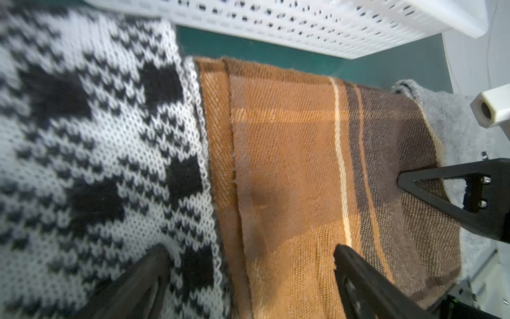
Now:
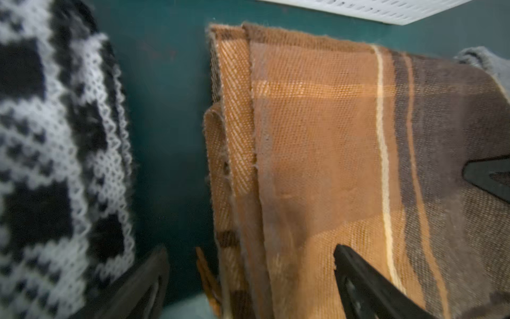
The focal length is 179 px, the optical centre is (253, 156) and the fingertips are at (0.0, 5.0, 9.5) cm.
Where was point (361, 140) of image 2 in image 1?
[323, 156]
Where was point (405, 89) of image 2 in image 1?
[356, 114]
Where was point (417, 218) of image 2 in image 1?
[370, 221]
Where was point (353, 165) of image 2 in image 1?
[317, 178]
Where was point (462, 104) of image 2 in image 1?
[397, 127]
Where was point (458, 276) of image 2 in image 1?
[402, 267]
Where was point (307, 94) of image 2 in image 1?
[277, 119]
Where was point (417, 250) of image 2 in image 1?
[370, 248]
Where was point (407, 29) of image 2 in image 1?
[355, 63]
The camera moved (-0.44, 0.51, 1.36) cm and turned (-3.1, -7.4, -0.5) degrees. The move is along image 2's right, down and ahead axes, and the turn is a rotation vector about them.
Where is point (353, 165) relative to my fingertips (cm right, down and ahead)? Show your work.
In image 1: (317, 178)
Lens distortion: small
Corrected for the turn = (317, 178) rotated by (3.1, 7.4, 0.5) degrees = (344, 170)
Parallax in x = 344 - 353 = -9 px, too small to triangulate
Depth ≈ 12.0 cm
Right of the camera = (x - centre x) × depth / focal length = (353 - 253) × 12.0 / 179 = 6.7 cm
Down from the camera = (y - centre y) × depth / focal length = (165 - 156) × 12.0 / 179 = 0.6 cm
Offset = (right, down, depth) - fingertips = (6.7, 0.6, 12.0) - (0.0, 5.0, 9.5) = (6.7, -4.4, 2.5) cm
Between the fingers? no
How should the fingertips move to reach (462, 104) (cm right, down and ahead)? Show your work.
In image 1: (397, 127)
Lens distortion: small
Corrected for the turn = (397, 127) rotated by (3.1, 7.4, 0.5) degrees = (442, 114)
Parallax in x = 442 - 462 = -20 px
Pixels from centre = 442 - 253 = 189 px
Depth = (focal length × move right - pixels from centre × move ahead) / parallax = (179 × (-0.44) - 189 × 1.36) / (-20) = (-78.76 - 257.04) / (-20) = -335.8 / (-20) = 16.8 cm
Right of the camera ≈ 19.9 cm
Down from the camera ≈ -4.6 cm
Offset = (right, down, depth) - fingertips = (19.9, -4.6, 16.8) - (0.0, 5.0, 9.5) = (19.9, -9.6, 7.3) cm
Between the fingers? no
